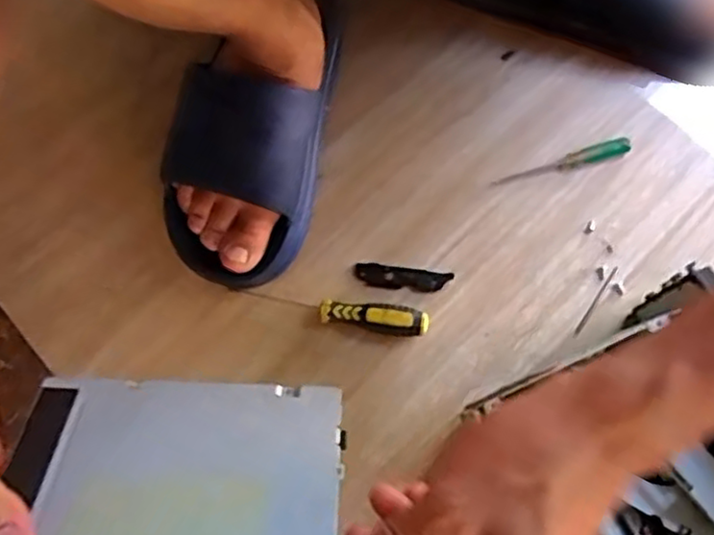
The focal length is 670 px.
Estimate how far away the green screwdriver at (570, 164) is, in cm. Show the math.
Opposite edges: (490, 185), (631, 143)
Physical size across the view ≈ 12.0 cm
Size in pixels = √((631 − 490)² + (185 − 143)²) = 147 px
Distance = focal length × physical size / size in pixels = 670 × 12.0 / 147 = 54.7 cm
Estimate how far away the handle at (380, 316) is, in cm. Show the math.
Opposite edges: (318, 310), (429, 324)
Physical size across the view ≈ 8.5 cm
Size in pixels = √((429 − 318)² + (324 − 310)²) = 112 px
Distance = focal length × physical size / size in pixels = 670 × 8.5 / 112 = 50.8 cm
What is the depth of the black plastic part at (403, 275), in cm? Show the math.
Opposite edges: (353, 266), (452, 279)
Physical size across the view ≈ 7.9 cm
Size in pixels = √((452 − 353)² + (279 − 266)²) = 100 px
Distance = focal length × physical size / size in pixels = 670 × 7.9 / 100 = 52.9 cm
